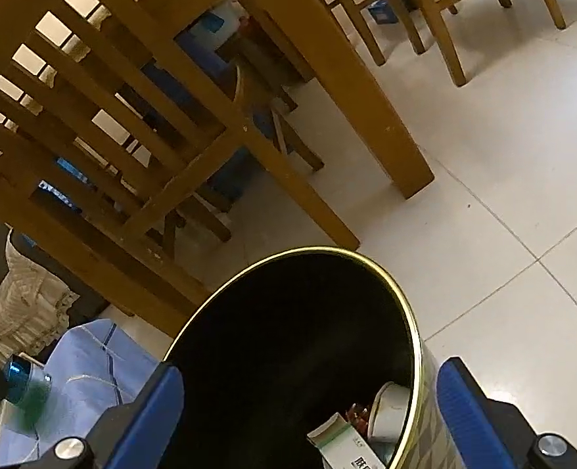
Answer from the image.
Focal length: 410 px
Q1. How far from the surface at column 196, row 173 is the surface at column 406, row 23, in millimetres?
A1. The distance is about 1061 mm.

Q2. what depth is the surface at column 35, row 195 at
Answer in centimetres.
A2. It's about 79.0 cm away.

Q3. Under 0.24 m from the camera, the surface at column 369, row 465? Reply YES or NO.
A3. NO

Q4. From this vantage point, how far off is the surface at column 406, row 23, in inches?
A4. It's 51.9 in away.

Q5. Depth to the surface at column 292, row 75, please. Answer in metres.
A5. Around 1.987 m.

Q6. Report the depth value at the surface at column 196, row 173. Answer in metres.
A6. It's about 0.763 m away.

